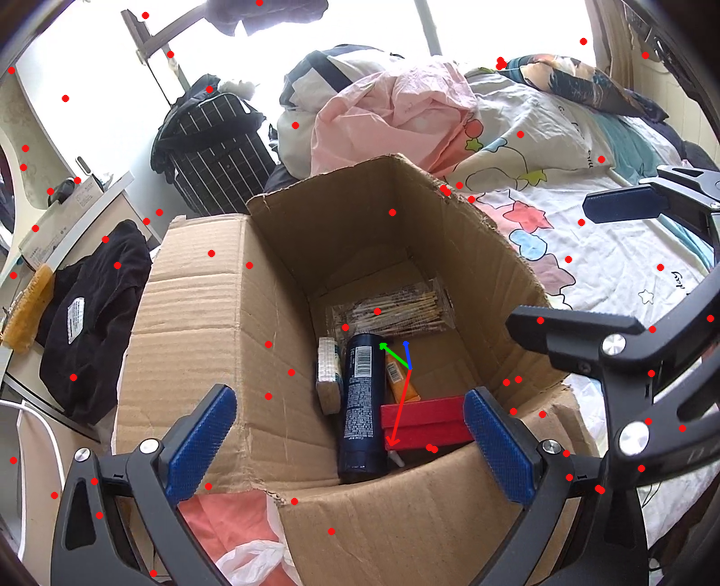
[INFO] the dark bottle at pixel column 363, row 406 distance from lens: 22.5 cm
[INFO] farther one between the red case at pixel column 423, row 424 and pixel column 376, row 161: Pixel column 376, row 161
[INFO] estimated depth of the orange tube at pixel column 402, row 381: 25.9 cm
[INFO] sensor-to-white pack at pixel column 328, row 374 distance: 23.1 cm
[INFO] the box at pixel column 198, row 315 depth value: 16.0 cm
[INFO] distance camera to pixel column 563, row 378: 10.6 cm
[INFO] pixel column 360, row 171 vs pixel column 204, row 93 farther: Pixel column 204, row 93
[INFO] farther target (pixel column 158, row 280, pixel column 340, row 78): Pixel column 340, row 78
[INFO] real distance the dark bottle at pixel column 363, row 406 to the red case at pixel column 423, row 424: 6.1 cm
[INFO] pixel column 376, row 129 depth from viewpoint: 39.1 cm
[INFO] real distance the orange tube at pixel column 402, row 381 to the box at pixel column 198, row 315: 19.0 cm
